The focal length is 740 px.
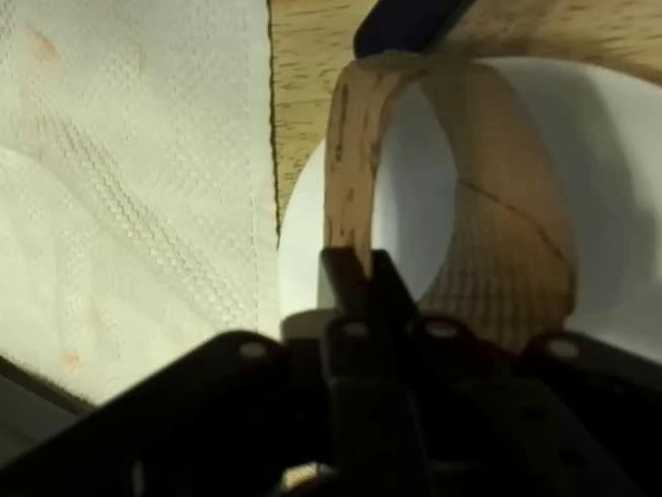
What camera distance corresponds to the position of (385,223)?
0.243 m

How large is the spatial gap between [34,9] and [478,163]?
0.253 meters

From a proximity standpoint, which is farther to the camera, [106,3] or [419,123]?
[106,3]

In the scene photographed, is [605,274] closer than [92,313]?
Yes

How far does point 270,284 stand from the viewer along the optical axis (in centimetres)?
30.1

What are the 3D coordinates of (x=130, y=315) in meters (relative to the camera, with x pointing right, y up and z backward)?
(-0.102, -0.034, -0.367)

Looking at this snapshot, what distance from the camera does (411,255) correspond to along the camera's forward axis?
242mm

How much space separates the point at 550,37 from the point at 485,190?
5.1 centimetres

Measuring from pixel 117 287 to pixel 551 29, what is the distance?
0.807ft

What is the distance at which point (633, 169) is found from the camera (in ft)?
0.645

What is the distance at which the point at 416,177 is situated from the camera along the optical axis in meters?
0.232

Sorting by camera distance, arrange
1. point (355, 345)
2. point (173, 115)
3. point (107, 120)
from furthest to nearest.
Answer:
point (107, 120), point (173, 115), point (355, 345)

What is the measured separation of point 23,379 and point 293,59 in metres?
0.320

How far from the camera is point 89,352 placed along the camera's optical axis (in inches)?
15.88

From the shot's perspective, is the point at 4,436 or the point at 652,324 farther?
the point at 4,436

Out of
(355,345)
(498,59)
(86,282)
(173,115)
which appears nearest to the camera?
(355,345)

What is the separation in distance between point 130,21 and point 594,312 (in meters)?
0.210

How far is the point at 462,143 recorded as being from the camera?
0.193 meters

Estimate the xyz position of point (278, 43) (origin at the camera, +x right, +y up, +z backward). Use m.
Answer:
(-0.019, 0.073, -0.261)

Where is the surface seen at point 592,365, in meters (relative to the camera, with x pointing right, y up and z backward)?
(0.040, -0.018, -0.123)

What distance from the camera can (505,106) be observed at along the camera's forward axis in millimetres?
190

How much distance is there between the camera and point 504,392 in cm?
10.7

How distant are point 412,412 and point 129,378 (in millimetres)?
311
